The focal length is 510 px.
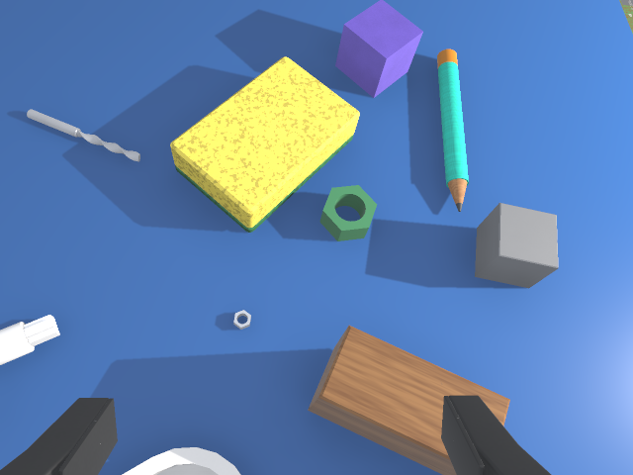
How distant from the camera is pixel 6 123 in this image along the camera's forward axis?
35.4 centimetres

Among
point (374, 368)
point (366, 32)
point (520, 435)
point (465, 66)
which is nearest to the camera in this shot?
point (374, 368)

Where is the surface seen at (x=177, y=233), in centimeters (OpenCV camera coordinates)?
(-9.0, -0.3, 33.5)

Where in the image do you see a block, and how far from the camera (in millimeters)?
(394, 398), 253 millimeters

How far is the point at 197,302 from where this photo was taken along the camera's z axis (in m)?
0.317

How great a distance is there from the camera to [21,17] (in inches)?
15.53

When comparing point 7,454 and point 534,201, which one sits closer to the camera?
point 7,454

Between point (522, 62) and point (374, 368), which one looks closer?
point (374, 368)

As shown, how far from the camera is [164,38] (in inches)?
15.84

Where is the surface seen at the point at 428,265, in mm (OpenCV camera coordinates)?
(75, 19, 346)

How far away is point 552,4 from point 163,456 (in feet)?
1.600

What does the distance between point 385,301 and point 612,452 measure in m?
0.161

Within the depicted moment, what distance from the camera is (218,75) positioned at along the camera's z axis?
39.3 cm

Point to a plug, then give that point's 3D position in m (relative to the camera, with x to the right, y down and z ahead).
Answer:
(26, 337), at (-0.161, 0.056, 0.286)

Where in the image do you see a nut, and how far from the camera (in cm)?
(242, 325), 30.9 cm

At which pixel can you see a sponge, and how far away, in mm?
[264, 142], 336 mm

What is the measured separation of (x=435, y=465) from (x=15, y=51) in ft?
1.311

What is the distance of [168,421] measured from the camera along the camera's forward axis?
28.7 centimetres

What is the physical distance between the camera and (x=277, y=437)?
29.0cm

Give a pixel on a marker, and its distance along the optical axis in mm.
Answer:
(452,126), 380 mm

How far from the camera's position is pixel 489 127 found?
403mm

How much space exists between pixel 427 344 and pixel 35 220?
26.1 cm
